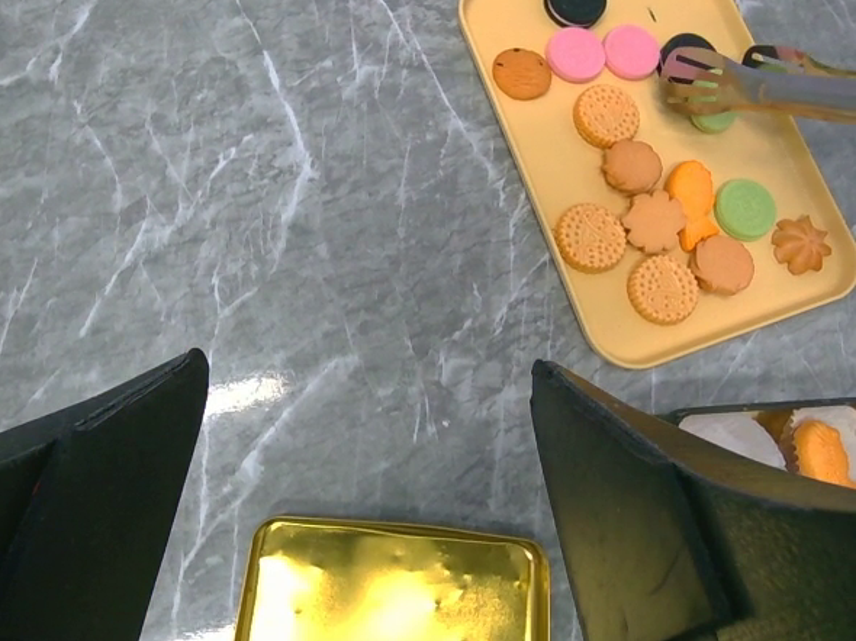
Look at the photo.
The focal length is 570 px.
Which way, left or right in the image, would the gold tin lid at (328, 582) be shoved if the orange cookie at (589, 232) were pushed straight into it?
left
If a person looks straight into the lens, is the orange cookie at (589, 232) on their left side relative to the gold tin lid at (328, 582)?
yes
